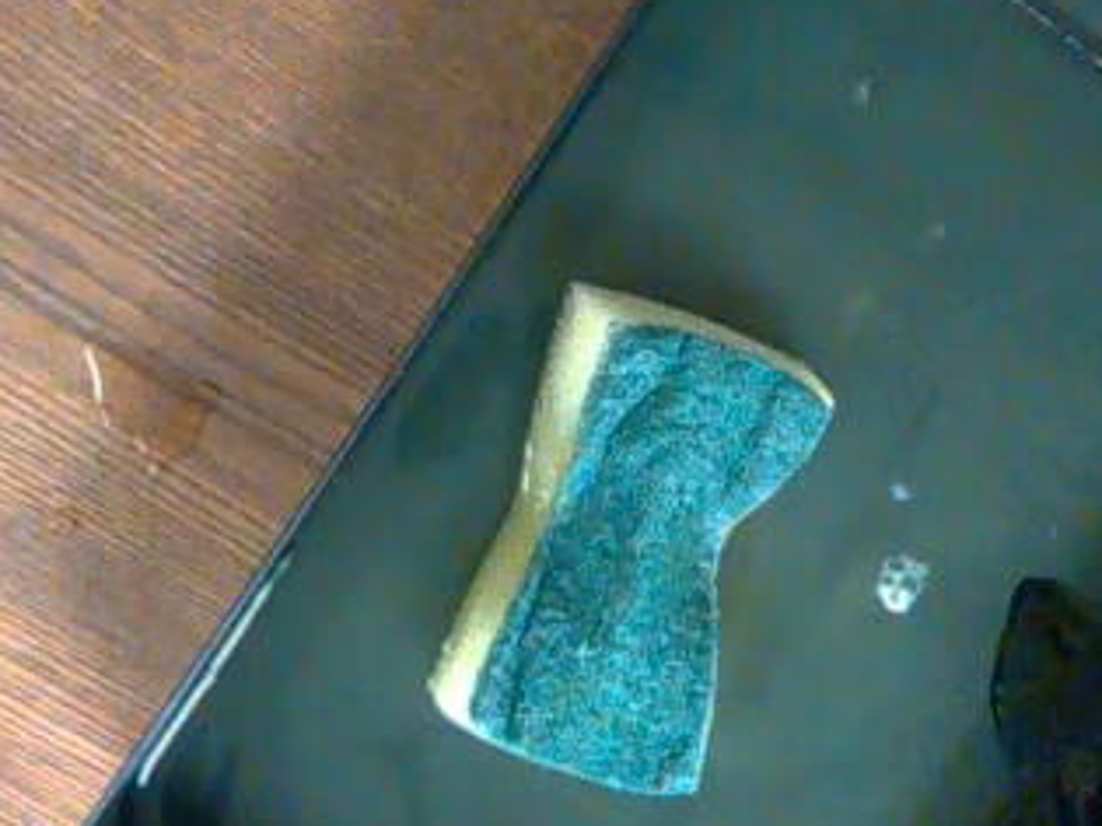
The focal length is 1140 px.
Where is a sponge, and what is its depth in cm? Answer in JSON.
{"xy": [645, 533], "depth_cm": 21.9}
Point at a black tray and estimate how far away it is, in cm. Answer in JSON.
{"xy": [1002, 141], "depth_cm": 25.3}
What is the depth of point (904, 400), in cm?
25.3
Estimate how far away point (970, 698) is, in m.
0.257
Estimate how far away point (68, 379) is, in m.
0.238
